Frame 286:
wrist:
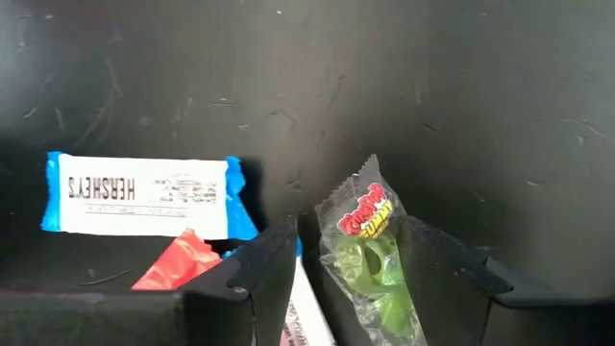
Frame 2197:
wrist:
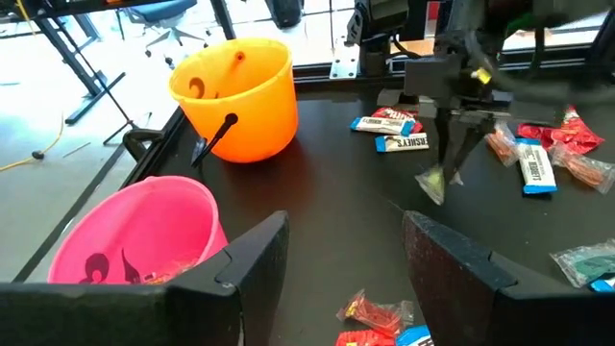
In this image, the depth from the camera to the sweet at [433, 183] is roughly 34.6 centimetres.
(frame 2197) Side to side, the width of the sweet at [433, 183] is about 2.5 centimetres.
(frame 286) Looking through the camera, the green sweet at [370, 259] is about 11.0 centimetres away.
